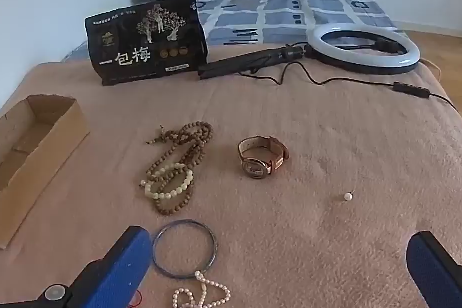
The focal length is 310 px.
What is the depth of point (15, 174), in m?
0.282
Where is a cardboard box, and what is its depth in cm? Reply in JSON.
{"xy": [58, 124], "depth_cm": 36.0}
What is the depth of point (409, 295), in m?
0.243
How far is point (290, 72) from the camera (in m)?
0.567
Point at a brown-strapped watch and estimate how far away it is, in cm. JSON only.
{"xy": [255, 167], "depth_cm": 36.2}
